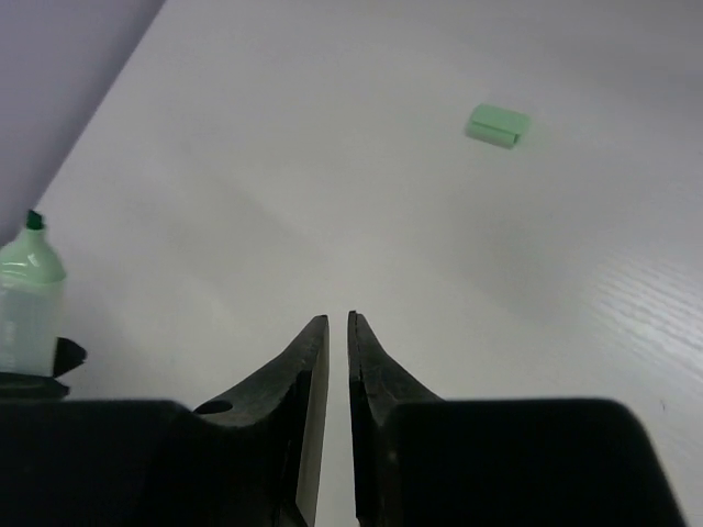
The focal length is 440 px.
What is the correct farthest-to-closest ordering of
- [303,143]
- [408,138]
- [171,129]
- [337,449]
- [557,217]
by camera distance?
[171,129] → [303,143] → [408,138] → [337,449] → [557,217]

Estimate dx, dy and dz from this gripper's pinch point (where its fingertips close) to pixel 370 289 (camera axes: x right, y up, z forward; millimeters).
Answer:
(19, 1, 197)

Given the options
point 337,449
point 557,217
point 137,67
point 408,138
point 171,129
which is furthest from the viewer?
point 137,67

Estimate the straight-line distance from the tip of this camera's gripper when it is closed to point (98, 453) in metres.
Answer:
0.12

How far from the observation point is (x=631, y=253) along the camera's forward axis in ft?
0.91

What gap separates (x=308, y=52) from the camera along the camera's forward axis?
42.7cm

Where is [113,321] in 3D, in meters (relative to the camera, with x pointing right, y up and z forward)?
(-0.256, -0.058, 0.460)

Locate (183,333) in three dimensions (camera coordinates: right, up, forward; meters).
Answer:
(-0.163, -0.064, 0.416)

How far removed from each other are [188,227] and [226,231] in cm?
5.1

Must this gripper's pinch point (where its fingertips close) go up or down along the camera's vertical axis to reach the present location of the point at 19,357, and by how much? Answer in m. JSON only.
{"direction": "down", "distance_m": 0.019}

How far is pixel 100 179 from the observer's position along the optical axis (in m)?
0.52

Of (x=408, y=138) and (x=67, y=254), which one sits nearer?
(x=408, y=138)

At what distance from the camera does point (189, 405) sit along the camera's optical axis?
7.5 centimetres

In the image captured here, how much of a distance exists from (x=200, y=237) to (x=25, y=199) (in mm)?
325

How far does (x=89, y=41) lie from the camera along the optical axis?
0.53 meters

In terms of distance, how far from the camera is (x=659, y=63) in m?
0.29

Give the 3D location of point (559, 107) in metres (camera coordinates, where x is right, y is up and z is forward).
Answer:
(0.151, 0.117, 0.316)

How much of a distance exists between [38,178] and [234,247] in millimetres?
360

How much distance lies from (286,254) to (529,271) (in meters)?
0.20

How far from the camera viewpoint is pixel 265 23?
462mm

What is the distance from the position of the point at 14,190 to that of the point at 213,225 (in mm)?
337

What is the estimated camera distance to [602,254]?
284mm

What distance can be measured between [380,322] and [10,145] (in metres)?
0.52

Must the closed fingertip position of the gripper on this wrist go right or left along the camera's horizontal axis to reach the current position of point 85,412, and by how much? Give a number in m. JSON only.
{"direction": "left", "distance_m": 0.017}

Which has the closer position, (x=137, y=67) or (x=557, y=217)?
(x=557, y=217)

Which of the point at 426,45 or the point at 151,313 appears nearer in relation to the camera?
the point at 426,45

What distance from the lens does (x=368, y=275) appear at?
35.0 centimetres
